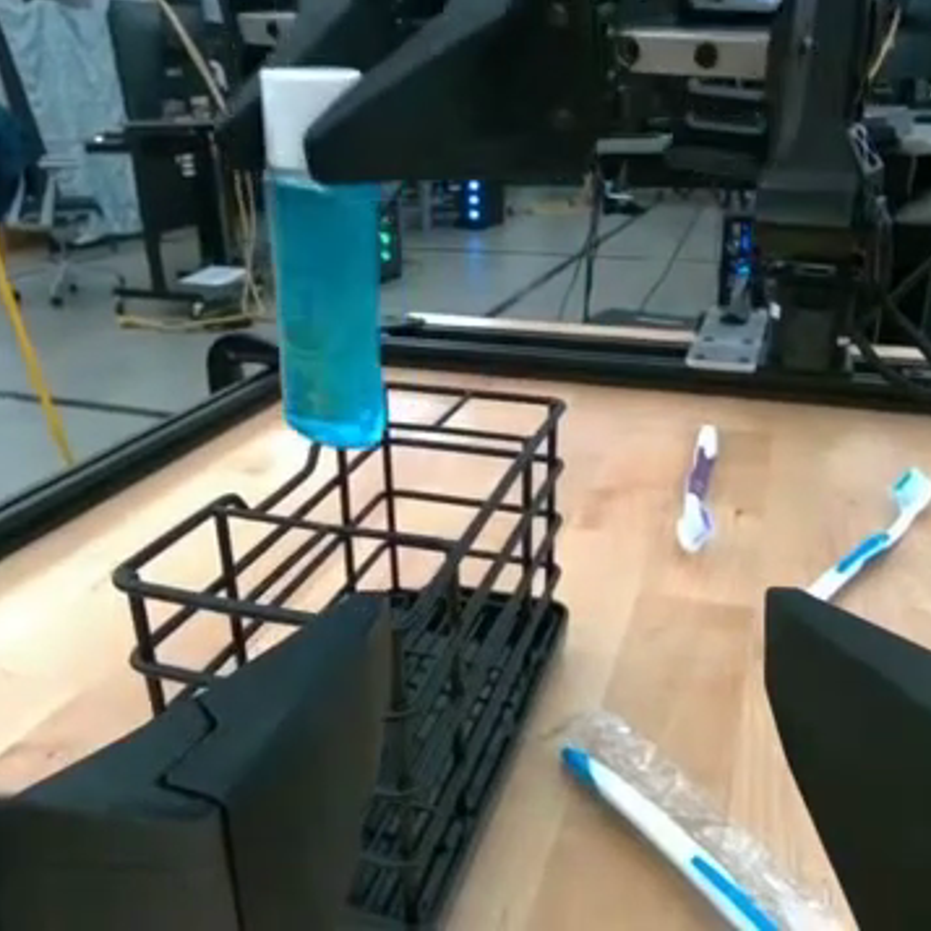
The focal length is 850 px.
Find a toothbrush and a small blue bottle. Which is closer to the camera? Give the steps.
Toothbrush: pixel (911, 491), depth ≈ 43.6 cm
Small blue bottle: pixel (324, 215), depth ≈ 19.6 cm
Comparison: 19.6 < 43.6
Closer to the camera: small blue bottle
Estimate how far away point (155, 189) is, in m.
4.27
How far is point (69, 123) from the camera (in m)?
4.86
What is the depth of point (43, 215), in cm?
485.6
